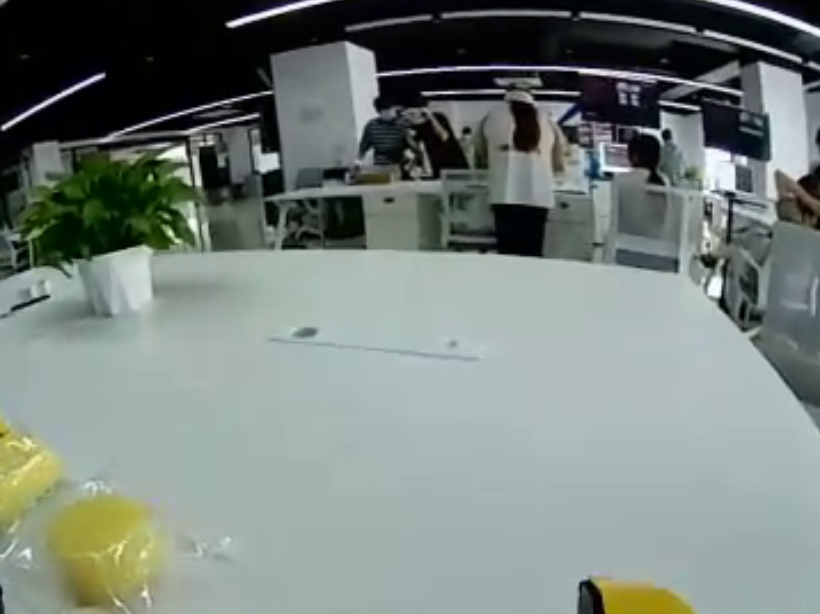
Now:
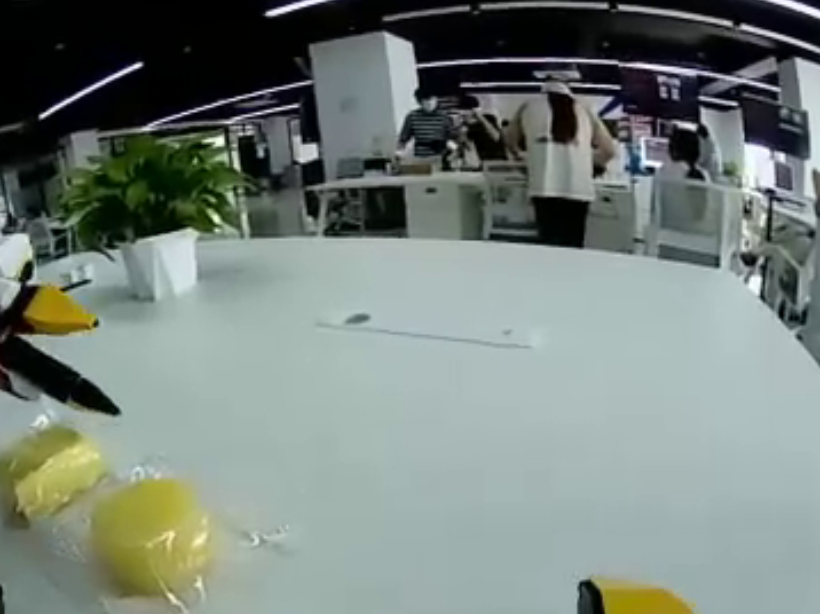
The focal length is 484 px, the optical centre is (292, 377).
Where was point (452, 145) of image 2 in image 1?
[409, 154]
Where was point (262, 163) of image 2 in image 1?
[222, 173]
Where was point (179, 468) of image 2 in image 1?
[133, 481]
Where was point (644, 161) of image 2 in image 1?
[603, 166]
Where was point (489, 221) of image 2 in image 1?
[447, 229]
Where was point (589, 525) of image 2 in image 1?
[530, 529]
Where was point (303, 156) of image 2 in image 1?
[263, 166]
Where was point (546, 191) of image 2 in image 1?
[506, 198]
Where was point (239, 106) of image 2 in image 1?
[199, 116]
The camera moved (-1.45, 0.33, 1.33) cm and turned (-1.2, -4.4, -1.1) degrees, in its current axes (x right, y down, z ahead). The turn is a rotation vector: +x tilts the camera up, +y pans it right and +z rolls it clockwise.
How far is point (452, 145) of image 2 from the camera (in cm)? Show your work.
Same point in image 1: (409, 154)
Lens distortion: too large to triangulate
Estimated depth ≈ 372.0 cm
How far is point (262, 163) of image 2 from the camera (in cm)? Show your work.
Same point in image 1: (222, 173)
Lens distortion: too large to triangulate
Estimated depth ≈ 622.6 cm
